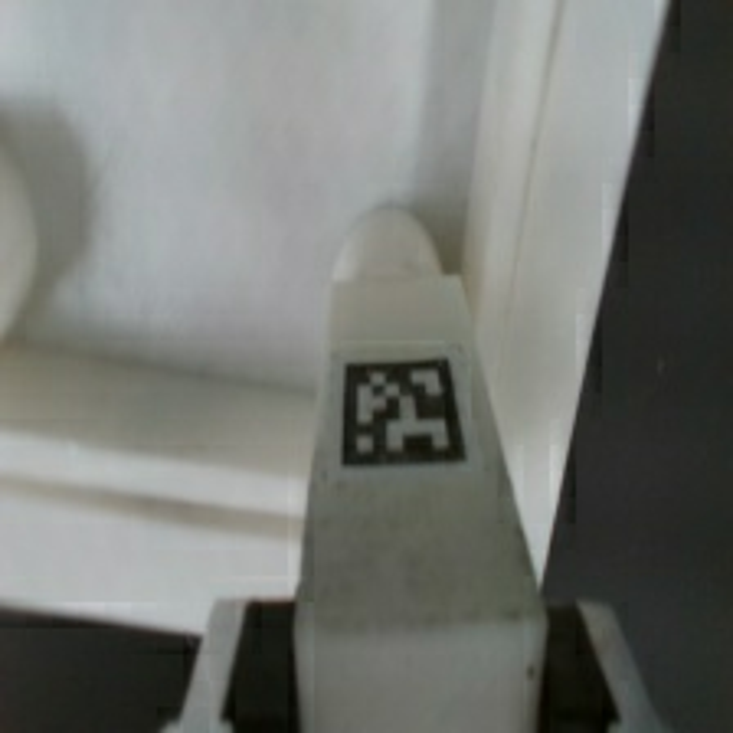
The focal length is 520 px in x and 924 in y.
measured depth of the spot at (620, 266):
150 mm
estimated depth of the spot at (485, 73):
134 mm
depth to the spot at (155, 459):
136 mm
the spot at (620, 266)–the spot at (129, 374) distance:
143 mm
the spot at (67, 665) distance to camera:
186 mm
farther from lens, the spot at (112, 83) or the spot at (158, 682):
the spot at (158, 682)
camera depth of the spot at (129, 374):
151 mm
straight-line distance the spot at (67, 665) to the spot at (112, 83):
123 mm
